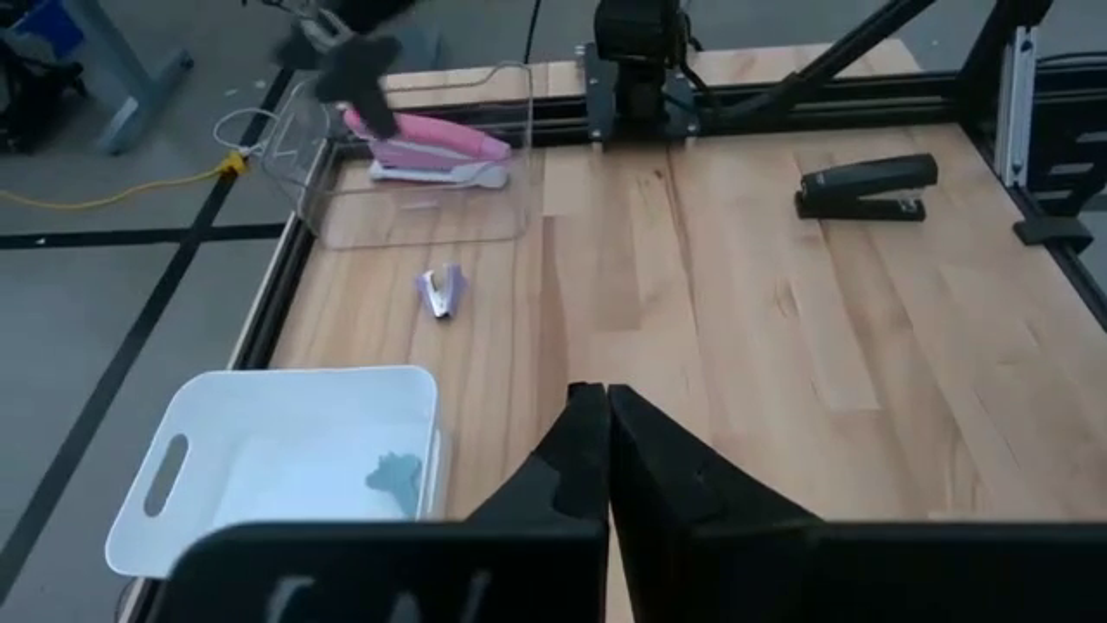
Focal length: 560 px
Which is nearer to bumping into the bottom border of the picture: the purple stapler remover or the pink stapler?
the purple stapler remover
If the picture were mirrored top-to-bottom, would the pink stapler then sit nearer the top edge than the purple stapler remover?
no
